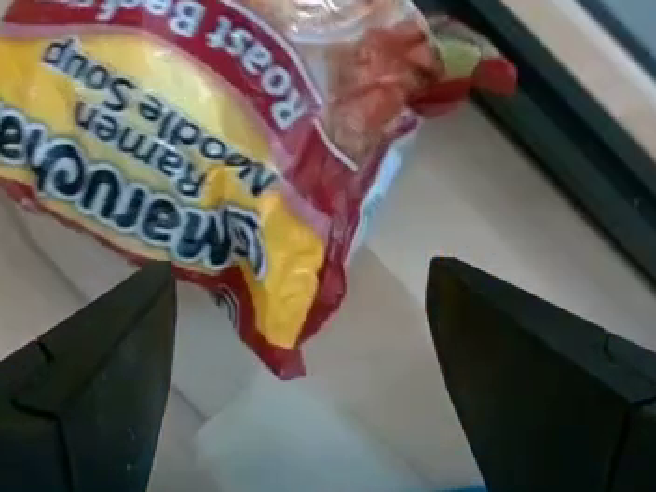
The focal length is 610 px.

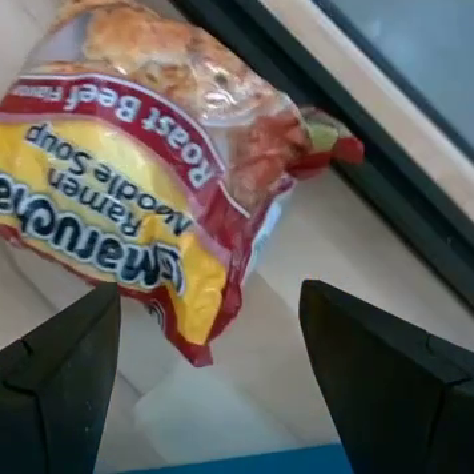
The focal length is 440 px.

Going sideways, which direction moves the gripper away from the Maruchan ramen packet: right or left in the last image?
Right
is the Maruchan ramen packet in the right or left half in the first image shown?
Left
